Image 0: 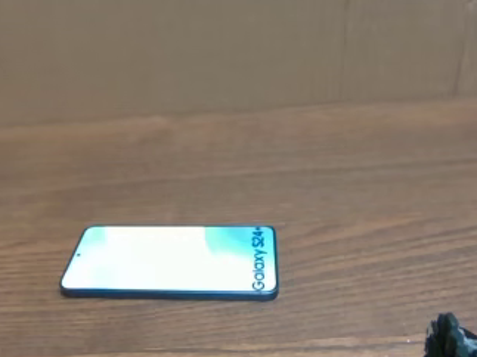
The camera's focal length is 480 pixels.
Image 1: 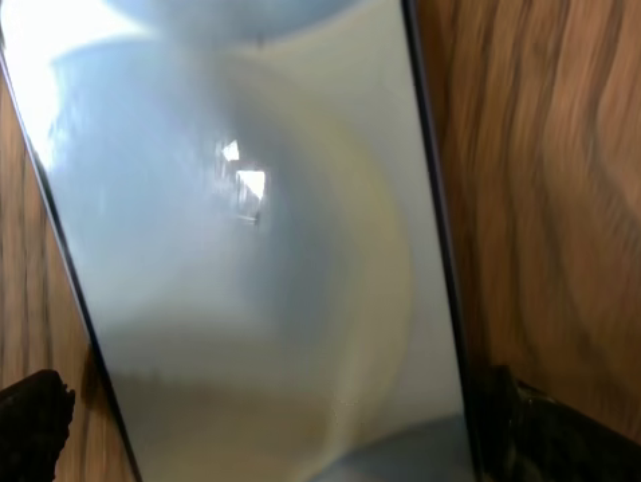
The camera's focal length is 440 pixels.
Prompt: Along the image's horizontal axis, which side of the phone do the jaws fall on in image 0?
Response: Right

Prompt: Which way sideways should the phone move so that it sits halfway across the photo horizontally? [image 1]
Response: Right

